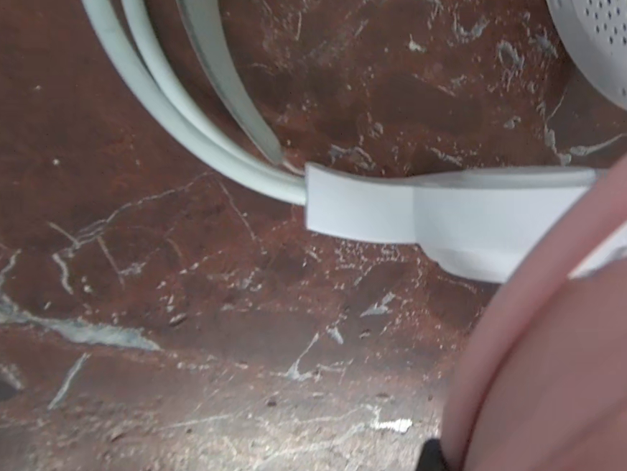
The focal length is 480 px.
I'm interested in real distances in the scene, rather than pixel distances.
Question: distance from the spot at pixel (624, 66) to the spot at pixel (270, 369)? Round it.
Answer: 19 cm.

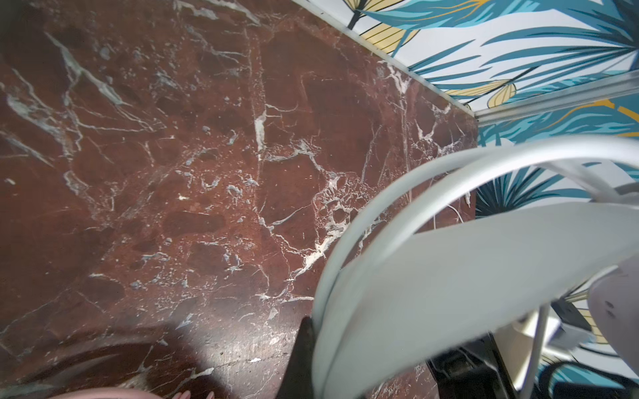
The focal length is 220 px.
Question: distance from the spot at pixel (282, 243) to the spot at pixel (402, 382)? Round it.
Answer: 39 cm.

